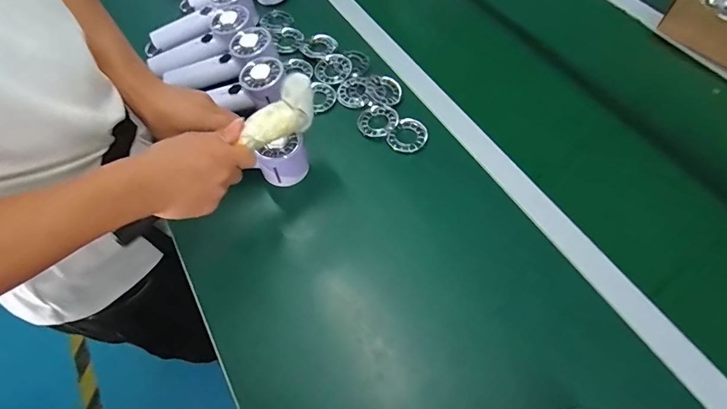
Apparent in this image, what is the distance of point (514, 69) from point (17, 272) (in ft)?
3.507

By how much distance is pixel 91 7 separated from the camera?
0.430 metres

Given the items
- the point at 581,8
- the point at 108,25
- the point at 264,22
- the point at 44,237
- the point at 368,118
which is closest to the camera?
the point at 44,237

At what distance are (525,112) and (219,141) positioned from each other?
2.929 feet

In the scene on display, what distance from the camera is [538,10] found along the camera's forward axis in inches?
40.07

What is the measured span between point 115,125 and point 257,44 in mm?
234

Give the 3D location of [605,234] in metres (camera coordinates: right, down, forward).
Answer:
(0.556, 0.069, 0.889)

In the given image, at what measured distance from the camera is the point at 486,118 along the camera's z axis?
109.3cm

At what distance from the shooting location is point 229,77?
58.9cm

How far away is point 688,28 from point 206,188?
73.6 centimetres

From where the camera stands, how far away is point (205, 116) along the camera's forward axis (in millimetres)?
496

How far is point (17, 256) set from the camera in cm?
27.9

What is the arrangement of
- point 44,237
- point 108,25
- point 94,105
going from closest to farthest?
point 44,237 → point 94,105 → point 108,25

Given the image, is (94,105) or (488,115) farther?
(488,115)

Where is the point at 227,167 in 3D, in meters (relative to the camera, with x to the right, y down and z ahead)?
(-0.139, -0.038, 0.395)

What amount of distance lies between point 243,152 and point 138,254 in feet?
0.675

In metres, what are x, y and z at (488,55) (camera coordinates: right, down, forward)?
(0.343, -0.408, 1.056)

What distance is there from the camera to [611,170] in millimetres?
919

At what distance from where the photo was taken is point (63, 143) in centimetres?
35.5

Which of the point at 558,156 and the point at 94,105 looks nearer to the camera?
the point at 94,105

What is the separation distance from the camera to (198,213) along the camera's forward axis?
0.389 m

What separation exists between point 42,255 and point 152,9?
1.045 m

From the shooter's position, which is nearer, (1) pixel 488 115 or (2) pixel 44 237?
(2) pixel 44 237
